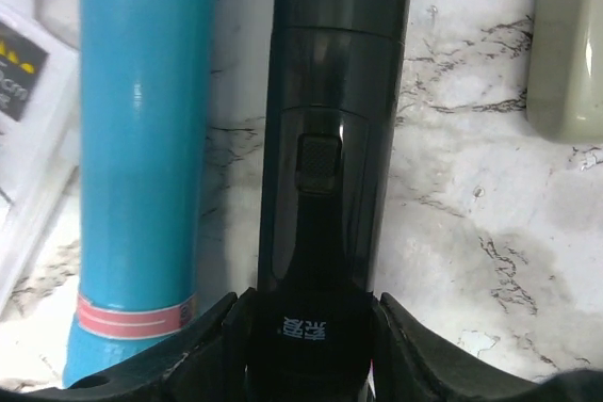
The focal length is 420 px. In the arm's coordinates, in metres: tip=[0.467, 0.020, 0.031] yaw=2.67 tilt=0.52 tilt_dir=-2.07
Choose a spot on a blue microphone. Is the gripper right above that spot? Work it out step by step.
Blue microphone: pixel (145, 148)
Going straight down, the gripper lands at: (312, 302)
Gap right in the image: about -0.042 m
Gap up in the image: about 0.057 m
Image right, in the arm's axes = (cos(yaw), sin(yaw)) = (cos(2.67), sin(2.67)) = (-0.891, 0.454)
Image up, in the arm's axes = (-sin(yaw), cos(yaw)) = (-0.454, -0.891)
Move = gap right * image right + gap up * image up = -0.042 * (-0.891, 0.454) + 0.057 * (-0.454, -0.891) = (0.012, -0.070) m
New position = tip + move = (0.467, 0.020) + (0.012, -0.070) = (0.479, -0.050) m
Distance to move = sqrt(0.012^2 + (-0.070)^2) = 0.071 m
Lined up (within 0.02 m)? 0.071 >= 0.02, so no
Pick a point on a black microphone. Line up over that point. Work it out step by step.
Black microphone: pixel (326, 95)
Going straight down, the gripper lands at: (312, 302)
Gap right in the image: about 0.006 m
Gap up in the image: about 0.069 m
Image right, in the arm's axes = (cos(yaw), sin(yaw)) = (cos(2.67), sin(2.67)) = (-0.891, 0.454)
Image up, in the arm's axes = (-sin(yaw), cos(yaw)) = (-0.454, -0.891)
Move = gap right * image right + gap up * image up = 0.006 * (-0.891, 0.454) + 0.069 * (-0.454, -0.891) = (-0.037, -0.059) m
New position = tip + move = (0.467, 0.020) + (-0.037, -0.059) = (0.430, -0.039) m
Distance to move = sqrt((-0.037)^2 + (-0.059)^2) = 0.070 m
Lined up before moving (within 0.02 m)? 0.070 >= 0.02, so no
